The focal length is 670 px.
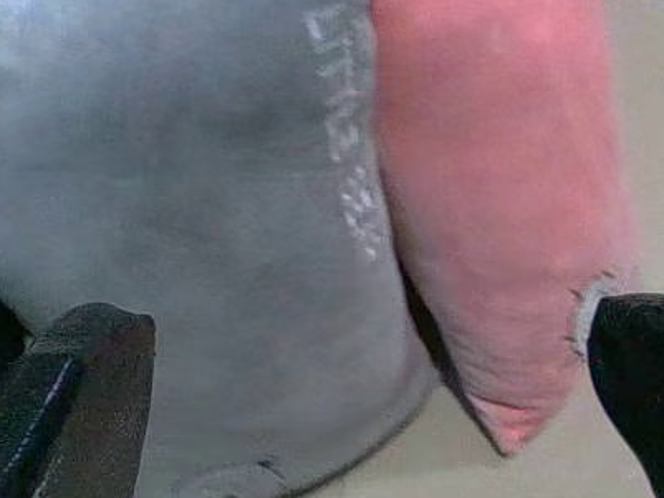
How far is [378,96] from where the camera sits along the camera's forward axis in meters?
0.36

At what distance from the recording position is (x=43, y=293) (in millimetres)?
303

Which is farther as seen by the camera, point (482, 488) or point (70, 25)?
point (482, 488)

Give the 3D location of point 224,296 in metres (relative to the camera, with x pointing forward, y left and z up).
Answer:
(0.331, 0.053, -0.024)

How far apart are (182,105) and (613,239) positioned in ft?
1.14

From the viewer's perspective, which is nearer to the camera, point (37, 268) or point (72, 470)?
point (72, 470)

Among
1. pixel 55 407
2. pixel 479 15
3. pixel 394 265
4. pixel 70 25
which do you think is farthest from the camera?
pixel 394 265

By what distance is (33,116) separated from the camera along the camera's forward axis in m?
0.27

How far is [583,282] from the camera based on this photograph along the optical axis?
0.46 meters

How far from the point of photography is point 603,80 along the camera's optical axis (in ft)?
1.45

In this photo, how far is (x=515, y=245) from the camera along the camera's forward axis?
1.357ft

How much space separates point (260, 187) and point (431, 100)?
116 mm

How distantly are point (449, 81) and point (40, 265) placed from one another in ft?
0.74

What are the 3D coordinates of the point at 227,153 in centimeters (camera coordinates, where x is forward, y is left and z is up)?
(29.0, 4.5, 4.1)

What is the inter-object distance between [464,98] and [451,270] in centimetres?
10.5

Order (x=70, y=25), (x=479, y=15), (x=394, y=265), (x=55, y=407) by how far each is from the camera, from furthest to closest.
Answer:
(x=394, y=265) → (x=479, y=15) → (x=70, y=25) → (x=55, y=407)

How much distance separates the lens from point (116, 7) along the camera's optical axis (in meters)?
0.26

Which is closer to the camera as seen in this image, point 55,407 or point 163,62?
point 55,407

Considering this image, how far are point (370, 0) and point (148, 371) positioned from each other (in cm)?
26.9

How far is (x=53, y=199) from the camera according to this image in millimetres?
282

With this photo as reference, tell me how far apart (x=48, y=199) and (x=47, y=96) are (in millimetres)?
44

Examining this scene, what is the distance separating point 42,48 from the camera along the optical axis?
0.26 metres

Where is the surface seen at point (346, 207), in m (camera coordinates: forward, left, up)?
(0.354, -0.008, 0.021)
